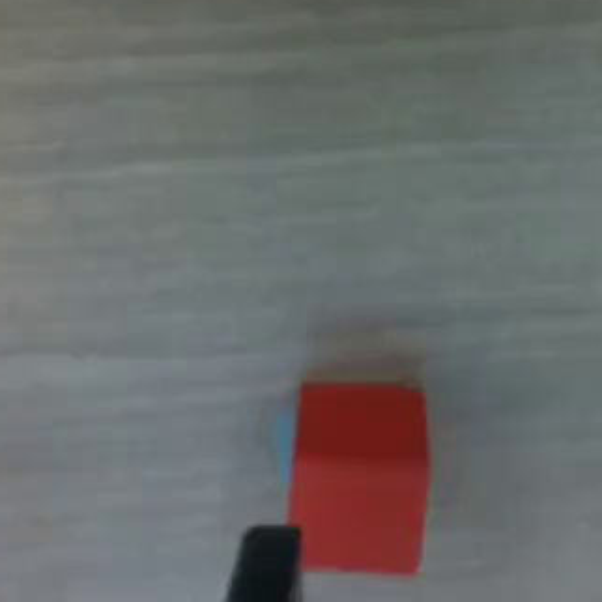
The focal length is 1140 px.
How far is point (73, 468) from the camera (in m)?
0.239
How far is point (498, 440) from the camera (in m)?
0.237
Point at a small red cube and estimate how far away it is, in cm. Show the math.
Location: (361, 462)
Endpoints: (294, 473), (429, 481)
Apparent size = sqrt((429 - 294)**2 + (481 - 473)**2) = 135 px
True size ~ 2.4 cm
Distance = focal length * true size / apparent size = 1140 * 2.4 / 135 = 20.3 cm
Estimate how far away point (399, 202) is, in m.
0.218
